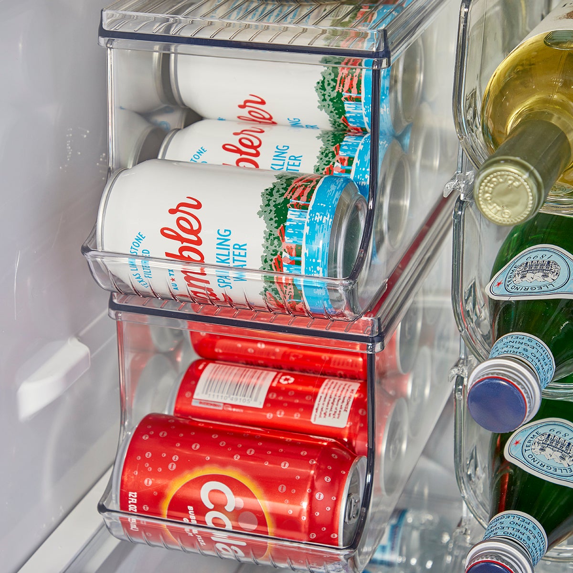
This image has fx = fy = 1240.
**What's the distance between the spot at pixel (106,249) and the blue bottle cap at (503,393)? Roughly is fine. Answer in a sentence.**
The distance separating the spot at pixel (106,249) and the blue bottle cap at (503,393) is roughly 0.20 meters.

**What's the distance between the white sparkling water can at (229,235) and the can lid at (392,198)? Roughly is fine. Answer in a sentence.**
The distance separating the white sparkling water can at (229,235) and the can lid at (392,198) is roughly 0.09 meters.

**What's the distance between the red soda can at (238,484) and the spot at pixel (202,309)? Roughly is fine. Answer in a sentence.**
The distance separating the red soda can at (238,484) and the spot at pixel (202,309) is roughly 0.09 meters.

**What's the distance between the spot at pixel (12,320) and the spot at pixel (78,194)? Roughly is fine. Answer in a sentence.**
The distance separating the spot at pixel (12,320) and the spot at pixel (78,194) is roughly 0.07 meters.

